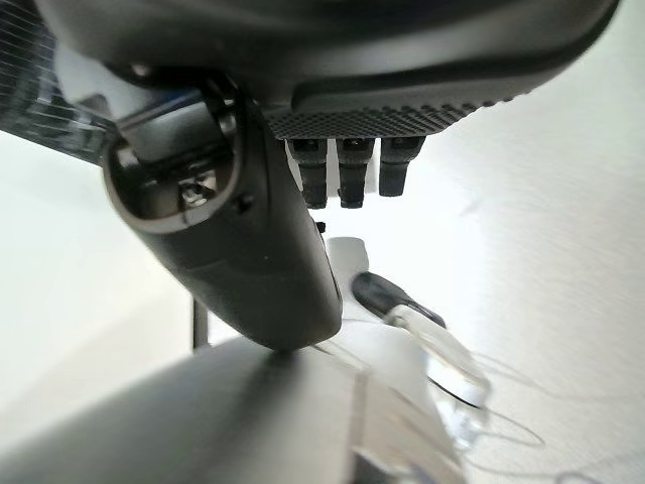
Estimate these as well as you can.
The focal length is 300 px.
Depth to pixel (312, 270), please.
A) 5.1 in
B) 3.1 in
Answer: B) 3.1 in
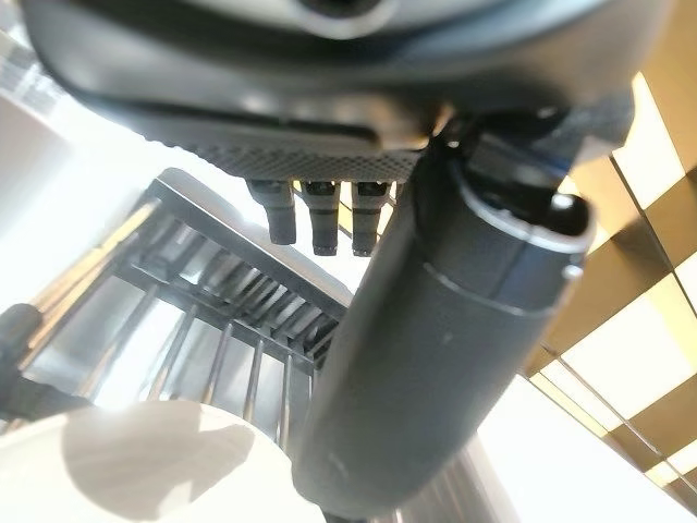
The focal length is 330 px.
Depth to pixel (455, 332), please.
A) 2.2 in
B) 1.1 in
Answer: A) 2.2 in
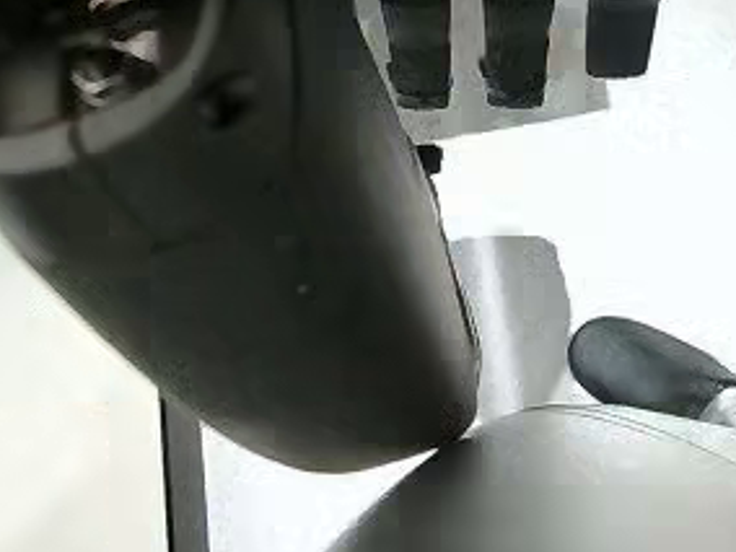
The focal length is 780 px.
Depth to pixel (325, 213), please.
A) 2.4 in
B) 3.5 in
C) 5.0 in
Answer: A) 2.4 in
